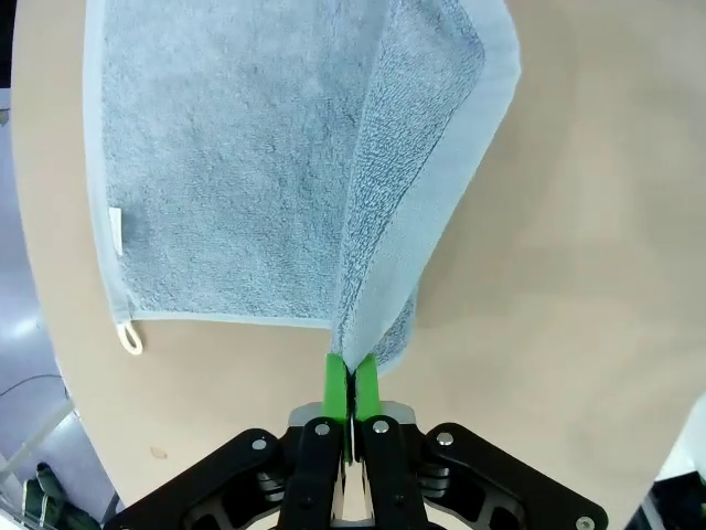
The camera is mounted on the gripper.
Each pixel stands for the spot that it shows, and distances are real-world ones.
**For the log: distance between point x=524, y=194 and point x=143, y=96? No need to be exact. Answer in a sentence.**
I'd say 246 millimetres.

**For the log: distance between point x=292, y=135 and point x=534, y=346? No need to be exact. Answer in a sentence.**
I'd say 203 millimetres.

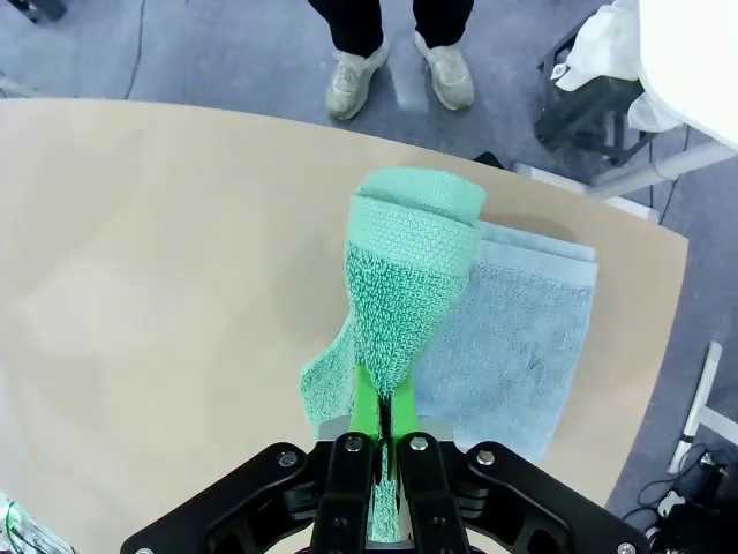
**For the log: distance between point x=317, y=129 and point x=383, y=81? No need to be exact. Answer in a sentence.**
I'd say 1003 millimetres.

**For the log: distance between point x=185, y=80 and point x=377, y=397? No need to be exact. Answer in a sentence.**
I'd say 1514 millimetres.

